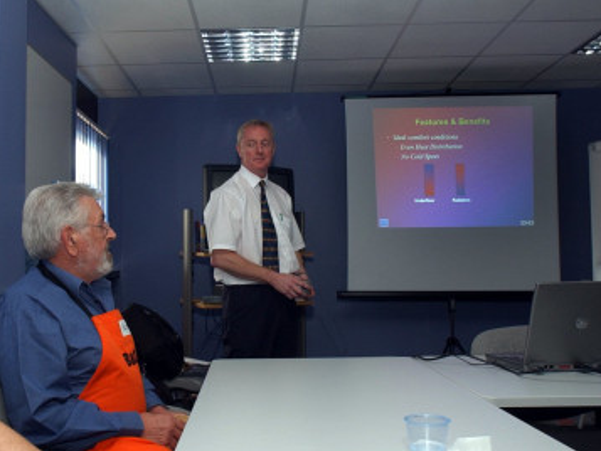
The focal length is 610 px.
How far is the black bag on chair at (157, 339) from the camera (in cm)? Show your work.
Edge pixels: (132, 303), (161, 385)
Actual span ~ 40.2 cm
Span in pixels = sqrt((161 - 132)**2 + (385 - 303)**2) = 87 px
Distance = focal length * actual span / span in pixels = 610 * 40.2 / 87 = 281.9 cm
